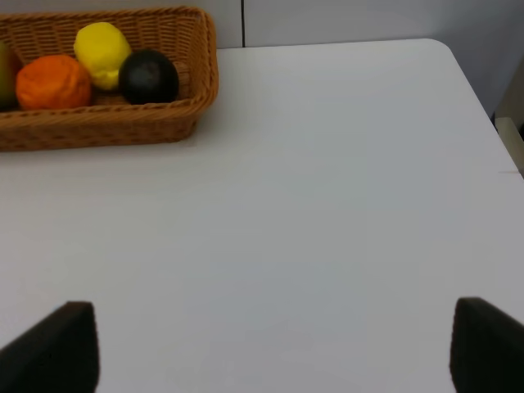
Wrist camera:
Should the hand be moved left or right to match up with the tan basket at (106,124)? left
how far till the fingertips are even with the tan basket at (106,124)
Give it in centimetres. around 37.2 centimetres
